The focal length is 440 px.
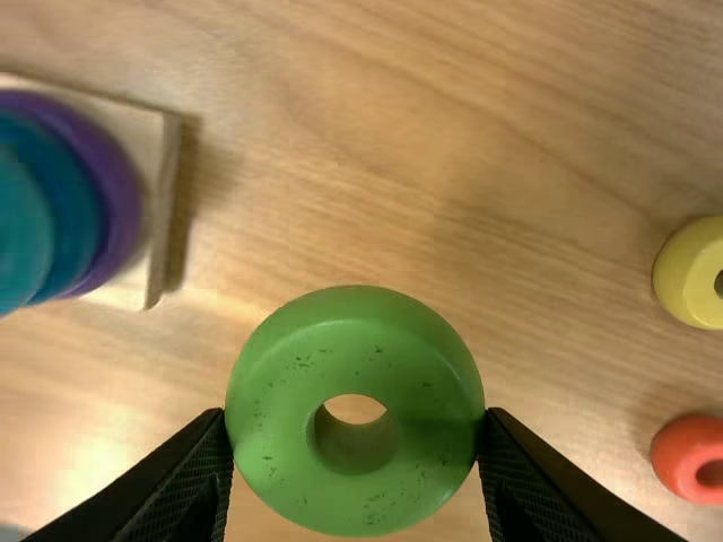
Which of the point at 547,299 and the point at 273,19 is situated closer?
the point at 273,19

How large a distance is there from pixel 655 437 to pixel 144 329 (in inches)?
10.39

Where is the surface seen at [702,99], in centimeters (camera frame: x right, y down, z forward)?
(13.9, -7.0, 17.4)

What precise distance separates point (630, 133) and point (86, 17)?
0.735 ft

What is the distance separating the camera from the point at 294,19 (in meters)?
0.169

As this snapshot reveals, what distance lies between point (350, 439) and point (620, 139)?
0.548ft

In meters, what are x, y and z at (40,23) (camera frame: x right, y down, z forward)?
(-0.124, -0.099, 0.172)

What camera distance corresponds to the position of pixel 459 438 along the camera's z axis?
0.269 ft

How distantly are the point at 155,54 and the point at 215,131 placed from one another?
0.121ft

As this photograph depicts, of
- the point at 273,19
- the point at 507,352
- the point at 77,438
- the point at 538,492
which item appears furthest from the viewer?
the point at 77,438

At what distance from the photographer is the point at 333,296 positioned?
0.286 ft

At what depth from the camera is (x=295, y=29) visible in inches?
6.71

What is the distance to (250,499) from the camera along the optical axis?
247 millimetres

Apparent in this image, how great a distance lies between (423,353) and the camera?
3.09 inches

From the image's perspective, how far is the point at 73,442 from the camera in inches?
9.34

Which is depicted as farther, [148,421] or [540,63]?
[148,421]

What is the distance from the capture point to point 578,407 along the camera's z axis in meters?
0.221

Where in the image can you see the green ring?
(354, 486)
